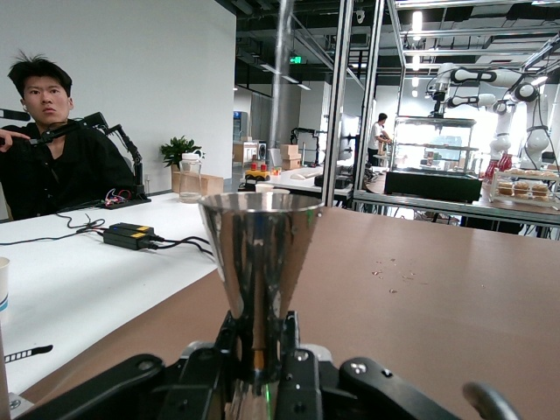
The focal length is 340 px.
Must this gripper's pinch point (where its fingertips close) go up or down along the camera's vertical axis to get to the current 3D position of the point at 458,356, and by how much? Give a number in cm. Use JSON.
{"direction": "down", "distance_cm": 13.1}

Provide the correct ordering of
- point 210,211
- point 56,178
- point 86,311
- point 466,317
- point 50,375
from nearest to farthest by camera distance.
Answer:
point 210,211
point 50,375
point 86,311
point 466,317
point 56,178

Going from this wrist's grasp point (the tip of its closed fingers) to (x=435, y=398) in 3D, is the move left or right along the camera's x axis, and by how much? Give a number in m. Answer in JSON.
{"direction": "right", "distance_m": 0.181}

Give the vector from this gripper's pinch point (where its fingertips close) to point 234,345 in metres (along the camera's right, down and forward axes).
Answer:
(-0.009, -0.011, -0.031)

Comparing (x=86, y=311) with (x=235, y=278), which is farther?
(x=86, y=311)

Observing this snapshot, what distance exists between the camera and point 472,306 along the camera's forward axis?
1.975 ft

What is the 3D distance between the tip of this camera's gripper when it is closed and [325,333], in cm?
35.0

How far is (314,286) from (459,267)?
1.281 feet

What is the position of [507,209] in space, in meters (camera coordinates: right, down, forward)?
(1.108, -0.020, 1.661)

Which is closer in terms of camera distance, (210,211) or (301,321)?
(210,211)

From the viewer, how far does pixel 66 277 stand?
0.624 meters

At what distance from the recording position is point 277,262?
0.112m

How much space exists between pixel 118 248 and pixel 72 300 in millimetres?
273

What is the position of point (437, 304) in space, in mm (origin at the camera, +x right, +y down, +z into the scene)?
(277, 162, 605)

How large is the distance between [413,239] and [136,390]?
3.316ft

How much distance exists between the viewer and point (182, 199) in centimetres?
138.8

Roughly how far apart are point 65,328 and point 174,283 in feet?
0.651

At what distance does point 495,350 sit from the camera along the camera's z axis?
47.5 cm

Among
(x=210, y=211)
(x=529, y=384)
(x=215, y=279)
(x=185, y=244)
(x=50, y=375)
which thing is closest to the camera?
(x=210, y=211)

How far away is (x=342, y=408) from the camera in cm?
10.7

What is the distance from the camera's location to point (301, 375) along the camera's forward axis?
10.6 cm

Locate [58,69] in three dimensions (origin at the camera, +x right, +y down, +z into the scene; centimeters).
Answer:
(-84.2, -54.1, 126.0)

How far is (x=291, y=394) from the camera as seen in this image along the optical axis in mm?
91

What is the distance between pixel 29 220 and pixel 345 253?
0.896 meters

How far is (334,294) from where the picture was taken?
0.617 metres

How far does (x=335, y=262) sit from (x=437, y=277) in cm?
22.1

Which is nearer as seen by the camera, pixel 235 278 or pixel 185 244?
pixel 235 278
